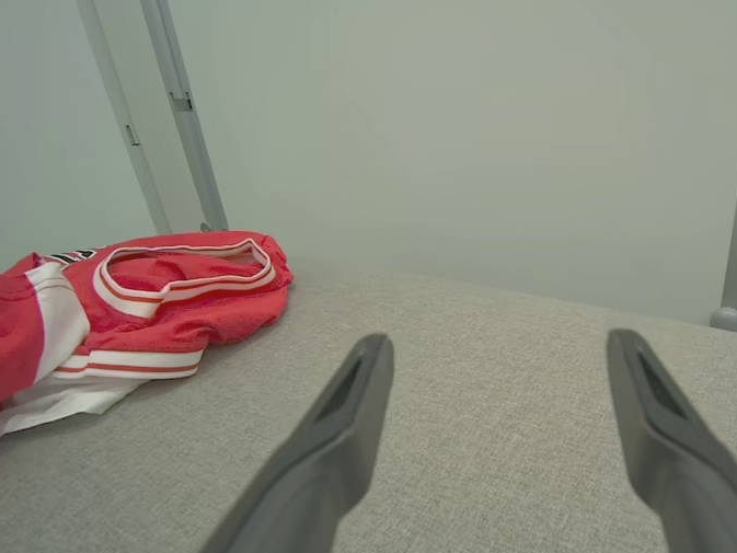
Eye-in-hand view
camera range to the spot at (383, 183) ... 84 cm
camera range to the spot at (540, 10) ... 59 cm
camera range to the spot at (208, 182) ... 111 cm
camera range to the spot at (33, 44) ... 87 cm
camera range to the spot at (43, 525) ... 28 cm
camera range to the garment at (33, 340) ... 35 cm
